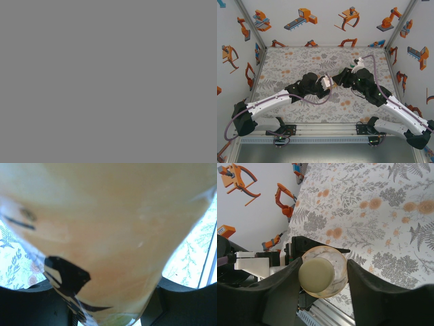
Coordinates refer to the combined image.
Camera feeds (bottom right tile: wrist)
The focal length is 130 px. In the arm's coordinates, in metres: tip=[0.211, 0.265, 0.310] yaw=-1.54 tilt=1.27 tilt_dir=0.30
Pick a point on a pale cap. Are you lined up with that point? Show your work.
Pale cap: at (316, 275)
Spot straight below the gripper: (324, 261)
Offset right in the picture: about 0.017 m, ignoring height (the point only appears left of the landing spot because of the viewpoint)
Offset up in the picture: about -0.018 m
Picture right, in the arm's axes = (cos(yaw), sin(yaw)) = (cos(-1.54), sin(-1.54)) = (0.031, -1.000)
Picture up, in the arm's axes = (-sin(yaw), cos(yaw)) = (1.000, 0.031)
Move = offset right * picture right + offset up * picture up = 0.017 * (0.031, -1.000) + (-0.018) * (1.000, 0.031) = (-0.017, -0.018) m
New position = tip + move = (0.211, 0.265) + (-0.017, -0.018) = (0.194, 0.247) m
Length of the move = sqrt((-0.017)^2 + (-0.018)^2) = 0.025 m
Lined up (within 0.02 m)? 0.025 >= 0.02, so no
